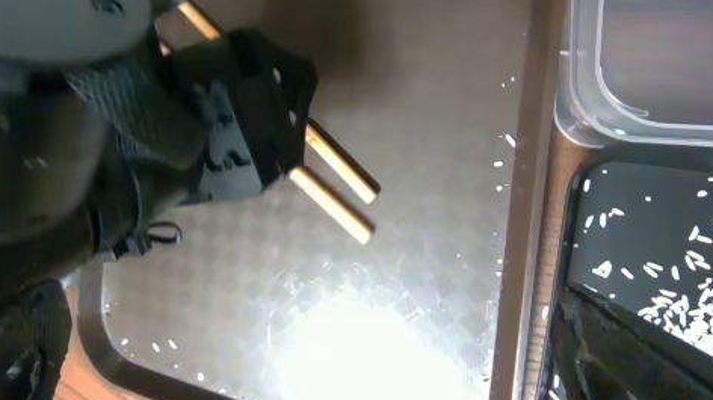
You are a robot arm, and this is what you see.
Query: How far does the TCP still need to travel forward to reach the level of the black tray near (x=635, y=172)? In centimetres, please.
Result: 13.3 cm.
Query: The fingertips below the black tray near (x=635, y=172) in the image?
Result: Yes.
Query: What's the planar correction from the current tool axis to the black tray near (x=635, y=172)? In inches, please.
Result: 6.1 in right; 1.4 in down.
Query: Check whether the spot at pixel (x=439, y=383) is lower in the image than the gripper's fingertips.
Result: Yes.
